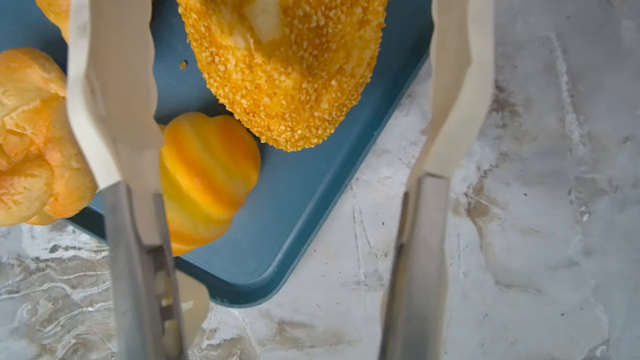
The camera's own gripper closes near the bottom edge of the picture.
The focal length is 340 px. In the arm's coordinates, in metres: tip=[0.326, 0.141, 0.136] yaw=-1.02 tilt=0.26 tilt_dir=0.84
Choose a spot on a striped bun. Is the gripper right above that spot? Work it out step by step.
Striped bun: at (206, 170)
Going straight down, the gripper lands at: (295, 200)
Offset right in the image ≈ -0.043 m
Offset up in the image ≈ 0.028 m
Image right, in the arm's axes = (cos(yaw), sin(yaw)) = (cos(-1.02), sin(-1.02)) = (0.523, -0.852)
Image up, in the arm's axes = (-sin(yaw), cos(yaw)) = (0.852, 0.523)
Move = offset right × image right + offset up × image up = -0.043 × (0.523, -0.852) + 0.028 × (0.852, 0.523) = (0.001, 0.051) m
Target = tip + move = (0.326, 0.141) + (0.001, 0.051) = (0.327, 0.192) m
Distance to move = √(0.001² + 0.051²) = 0.051 m
Lined up (within 0.02 m)? 0.051 ≥ 0.02, so no
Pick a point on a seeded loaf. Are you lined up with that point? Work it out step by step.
Seeded loaf: at (284, 14)
Going straight down, the gripper lands at: (295, 200)
Offset right in the image ≈ -0.002 m
Offset up in the image ≈ 0.088 m
Image right, in the arm's axes = (cos(yaw), sin(yaw)) = (cos(-1.02), sin(-1.02)) = (0.523, -0.852)
Image up, in the arm's axes = (-sin(yaw), cos(yaw)) = (0.852, 0.523)
Move = offset right × image right + offset up × image up = -0.002 × (0.523, -0.852) + 0.088 × (0.852, 0.523) = (0.074, 0.048) m
Target = tip + move = (0.326, 0.141) + (0.074, 0.048) = (0.400, 0.189) m
Distance to move = √(0.074² + 0.048²) = 0.088 m
Lined up (within 0.02 m)? 0.088 ≥ 0.02, so no
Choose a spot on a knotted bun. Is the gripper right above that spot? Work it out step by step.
Knotted bun: at (8, 139)
Going straight down, the gripper lands at: (295, 200)
Offset right in the image ≈ -0.143 m
Offset up in the image ≈ 0.040 m
Image right, in the arm's axes = (cos(yaw), sin(yaw)) = (cos(-1.02), sin(-1.02)) = (0.523, -0.852)
Image up, in the arm's axes = (-sin(yaw), cos(yaw)) = (0.852, 0.523)
Move = offset right × image right + offset up × image up = -0.143 × (0.523, -0.852) + 0.040 × (0.852, 0.523) = (-0.041, 0.143) m
Target = tip + move = (0.326, 0.141) + (-0.041, 0.143) = (0.285, 0.284) m
Distance to move = √((-0.041)² + 0.143²) = 0.149 m
Lined up (within 0.02 m)? 0.149 ≥ 0.02, so no
